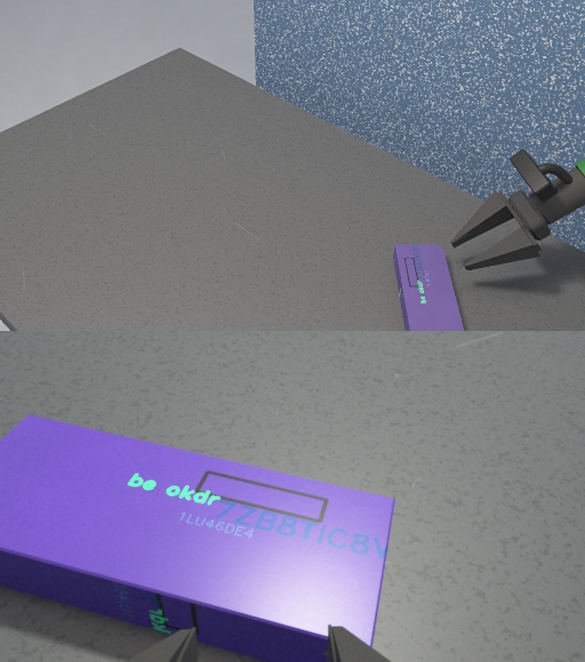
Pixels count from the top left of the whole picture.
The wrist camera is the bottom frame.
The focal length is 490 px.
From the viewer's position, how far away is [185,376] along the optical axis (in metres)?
0.306

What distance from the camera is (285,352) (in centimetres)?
33.7

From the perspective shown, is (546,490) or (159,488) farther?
(546,490)

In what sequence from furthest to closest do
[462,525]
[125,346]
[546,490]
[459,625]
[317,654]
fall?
[125,346] → [546,490] → [462,525] → [459,625] → [317,654]

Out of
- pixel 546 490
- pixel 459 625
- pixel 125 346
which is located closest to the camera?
pixel 459 625

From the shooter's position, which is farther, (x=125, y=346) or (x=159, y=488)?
(x=125, y=346)

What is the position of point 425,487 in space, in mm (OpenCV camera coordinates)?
(69, -5, 250)

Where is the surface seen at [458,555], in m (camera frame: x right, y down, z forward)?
(0.075, 0.027, 0.219)

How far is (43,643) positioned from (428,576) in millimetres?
154

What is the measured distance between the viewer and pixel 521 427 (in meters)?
0.293

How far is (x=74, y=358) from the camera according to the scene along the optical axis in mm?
312

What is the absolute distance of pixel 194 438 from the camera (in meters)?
0.264

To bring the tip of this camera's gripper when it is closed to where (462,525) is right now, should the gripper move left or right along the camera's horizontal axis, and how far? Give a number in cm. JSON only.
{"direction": "right", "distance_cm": 9.0}

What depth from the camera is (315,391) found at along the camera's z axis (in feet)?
1.000

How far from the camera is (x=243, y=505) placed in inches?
7.60

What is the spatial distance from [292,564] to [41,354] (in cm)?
24.2

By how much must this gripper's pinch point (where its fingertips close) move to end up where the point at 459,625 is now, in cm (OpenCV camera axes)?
(7.5, 0.7, 5.4)

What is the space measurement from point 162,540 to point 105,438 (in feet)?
0.218

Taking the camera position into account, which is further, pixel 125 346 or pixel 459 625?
pixel 125 346

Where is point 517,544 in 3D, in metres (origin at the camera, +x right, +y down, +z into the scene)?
(0.105, 0.022, 0.227)

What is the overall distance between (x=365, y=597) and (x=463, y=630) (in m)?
0.053

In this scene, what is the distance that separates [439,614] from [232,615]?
0.088m

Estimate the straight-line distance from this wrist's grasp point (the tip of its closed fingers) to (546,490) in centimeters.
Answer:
18.9

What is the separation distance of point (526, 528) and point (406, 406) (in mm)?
106

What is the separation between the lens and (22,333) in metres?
0.329

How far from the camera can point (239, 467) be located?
0.208 m
